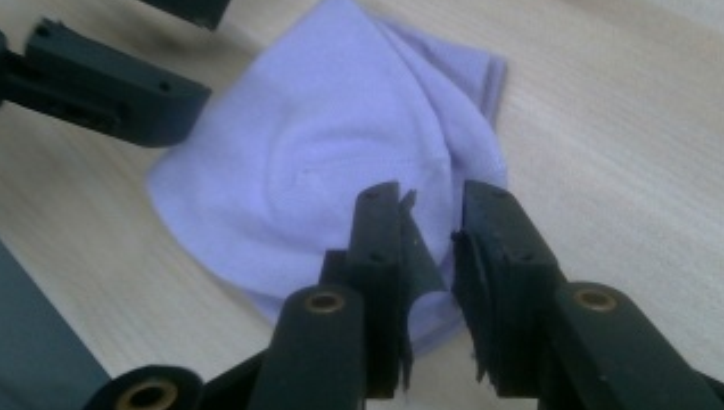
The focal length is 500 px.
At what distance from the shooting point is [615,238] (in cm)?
12.8

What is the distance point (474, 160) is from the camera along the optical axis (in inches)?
4.50

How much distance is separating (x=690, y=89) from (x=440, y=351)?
0.328ft

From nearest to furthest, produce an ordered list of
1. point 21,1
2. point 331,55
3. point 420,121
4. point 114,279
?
1. point 420,121
2. point 331,55
3. point 114,279
4. point 21,1

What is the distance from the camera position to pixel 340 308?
0.217ft

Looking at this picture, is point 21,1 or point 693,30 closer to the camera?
point 693,30

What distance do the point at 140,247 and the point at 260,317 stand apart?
2.04 inches

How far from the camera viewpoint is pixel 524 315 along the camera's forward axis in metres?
0.068

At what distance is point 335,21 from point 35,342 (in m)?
0.218

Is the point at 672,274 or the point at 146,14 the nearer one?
the point at 672,274

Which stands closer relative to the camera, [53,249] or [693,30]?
[693,30]

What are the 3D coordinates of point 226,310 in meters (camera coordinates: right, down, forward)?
(-0.041, 0.032, 0.155)

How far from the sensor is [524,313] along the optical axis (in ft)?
0.224

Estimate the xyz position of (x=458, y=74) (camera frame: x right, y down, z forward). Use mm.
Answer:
(30, -40, 150)

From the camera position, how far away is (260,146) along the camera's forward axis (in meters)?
0.134

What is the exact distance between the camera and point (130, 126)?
13.0 cm

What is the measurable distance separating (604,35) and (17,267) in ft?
0.927

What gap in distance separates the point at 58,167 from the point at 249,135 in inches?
3.78

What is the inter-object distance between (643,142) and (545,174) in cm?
2.8

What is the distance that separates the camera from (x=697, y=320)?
11.8 centimetres

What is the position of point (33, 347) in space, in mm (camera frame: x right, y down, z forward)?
(-157, 68, 246)

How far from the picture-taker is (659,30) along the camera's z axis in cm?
13.8

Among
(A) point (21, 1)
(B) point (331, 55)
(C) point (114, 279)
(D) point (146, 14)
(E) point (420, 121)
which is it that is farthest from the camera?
(A) point (21, 1)
